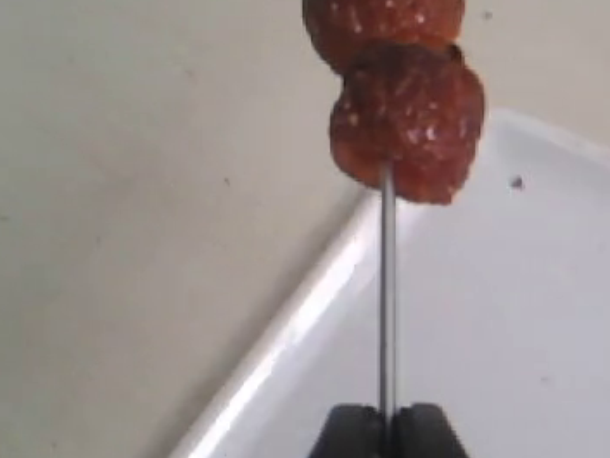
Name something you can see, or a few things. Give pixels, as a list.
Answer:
- metal skewer [386,299]

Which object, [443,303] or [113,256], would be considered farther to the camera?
[113,256]

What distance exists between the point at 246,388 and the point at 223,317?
0.039m

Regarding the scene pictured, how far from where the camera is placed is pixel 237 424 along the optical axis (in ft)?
0.976

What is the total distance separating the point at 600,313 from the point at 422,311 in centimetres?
5.9

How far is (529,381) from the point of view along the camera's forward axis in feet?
0.852

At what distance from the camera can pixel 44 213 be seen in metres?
0.408

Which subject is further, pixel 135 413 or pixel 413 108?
pixel 135 413

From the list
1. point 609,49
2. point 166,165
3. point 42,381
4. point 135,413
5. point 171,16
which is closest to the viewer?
point 609,49

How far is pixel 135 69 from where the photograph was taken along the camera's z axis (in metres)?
0.427

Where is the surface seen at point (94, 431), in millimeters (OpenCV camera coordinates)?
(-80, 77, 335)

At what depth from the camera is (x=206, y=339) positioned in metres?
0.329

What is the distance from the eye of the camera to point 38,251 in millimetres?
398

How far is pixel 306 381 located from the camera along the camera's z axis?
29.7 centimetres

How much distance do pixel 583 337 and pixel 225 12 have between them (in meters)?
0.244

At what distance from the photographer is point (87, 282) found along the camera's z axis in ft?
1.228

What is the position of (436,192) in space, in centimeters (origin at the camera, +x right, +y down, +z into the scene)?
(1.8, -0.5, 11.6)

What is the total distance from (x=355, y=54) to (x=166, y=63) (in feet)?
1.021
